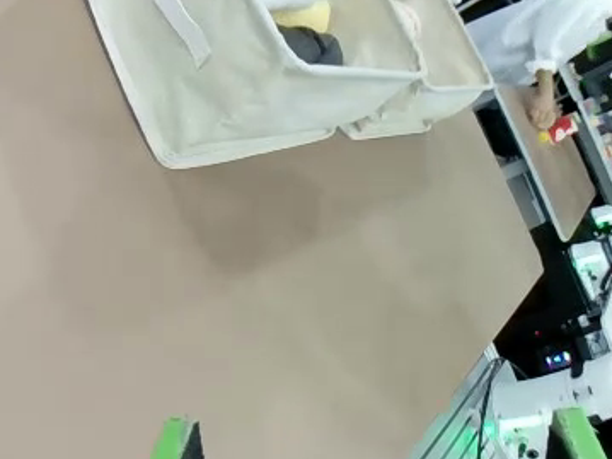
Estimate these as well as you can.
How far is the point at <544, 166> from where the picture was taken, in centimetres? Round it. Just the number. 207
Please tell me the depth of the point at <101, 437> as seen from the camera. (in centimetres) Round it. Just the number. 33
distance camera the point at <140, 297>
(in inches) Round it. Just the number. 16
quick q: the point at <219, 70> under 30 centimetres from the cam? no
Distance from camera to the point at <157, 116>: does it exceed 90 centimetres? no
